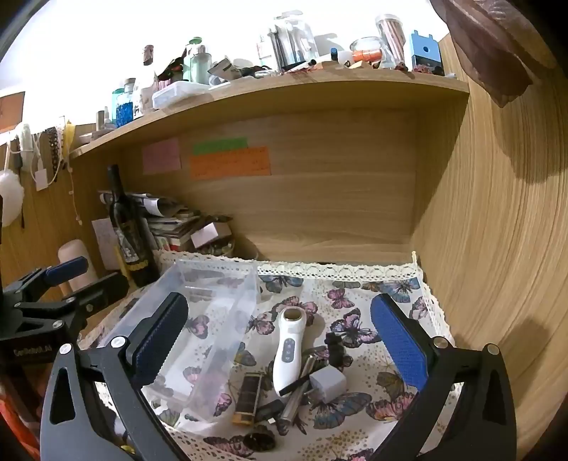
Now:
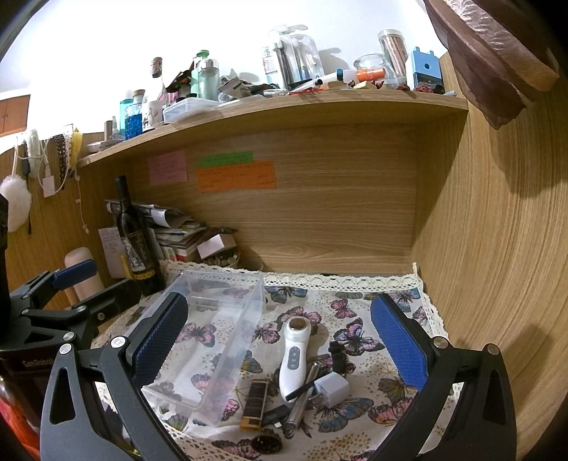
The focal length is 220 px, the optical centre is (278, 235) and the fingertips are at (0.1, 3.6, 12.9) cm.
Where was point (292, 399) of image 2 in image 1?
[286, 393]
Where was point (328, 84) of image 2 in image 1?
[322, 63]
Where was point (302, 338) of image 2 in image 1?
[297, 329]
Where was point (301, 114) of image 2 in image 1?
[295, 96]
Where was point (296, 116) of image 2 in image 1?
[290, 99]
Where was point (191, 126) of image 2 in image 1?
[181, 110]
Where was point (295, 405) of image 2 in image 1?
[289, 400]
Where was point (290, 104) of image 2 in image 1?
[282, 84]
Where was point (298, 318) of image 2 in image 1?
[293, 308]
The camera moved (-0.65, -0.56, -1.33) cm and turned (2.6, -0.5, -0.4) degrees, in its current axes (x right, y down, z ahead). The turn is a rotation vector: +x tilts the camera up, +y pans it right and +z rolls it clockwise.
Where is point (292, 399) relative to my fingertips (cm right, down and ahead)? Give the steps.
Match in image 1: (286, 393)
Lens distortion: too large to triangulate
Estimated depth ≈ 19.5 cm
Right of the camera ≈ 1.5 cm
Down from the camera ≈ 18.3 cm
From the fingertips = (right, down, depth) − fingertips = (1.5, 18.3, 19.5) − (0.1, 3.6, 12.9) = (1.4, 14.7, 6.6) cm
Between the fingers? no
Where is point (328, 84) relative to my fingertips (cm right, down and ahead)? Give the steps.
Match in image 1: (322, 63)
Lens distortion: too large to triangulate
Estimated depth ≈ 19.7 cm
Right of the camera ≈ 5.6 cm
Down from the camera ≈ -16.8 cm
From the fingertips = (right, down, depth) − fingertips = (5.6, -16.8, 19.7) − (0.1, 3.6, 12.9) = (5.5, -20.4, 6.8) cm
Between the fingers? no
